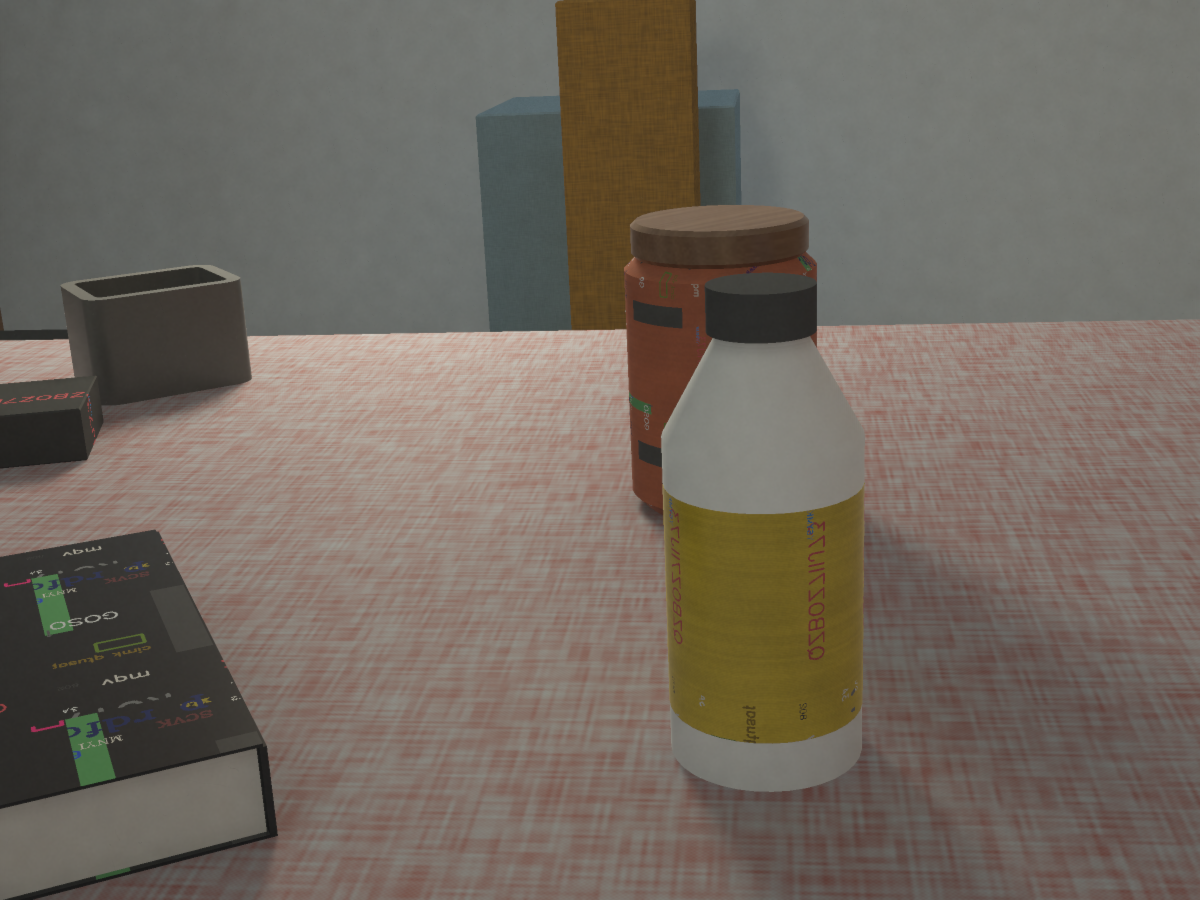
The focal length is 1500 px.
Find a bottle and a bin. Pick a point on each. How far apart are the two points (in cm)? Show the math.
Bottle: pixel (764, 547), depth ≈ 39.5 cm
Bin: pixel (158, 332), depth ≈ 85.1 cm
Offset across the image ≈ 30.8 cm
Depth offset = 85.1 − 39.5 = 45.6 cm
Total distance = √(offset across the image² + depth offset²) = √(30.8² + 45.6²) = 55.0 cm
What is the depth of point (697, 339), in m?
0.59
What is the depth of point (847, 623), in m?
0.41
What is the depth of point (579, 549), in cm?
60.2
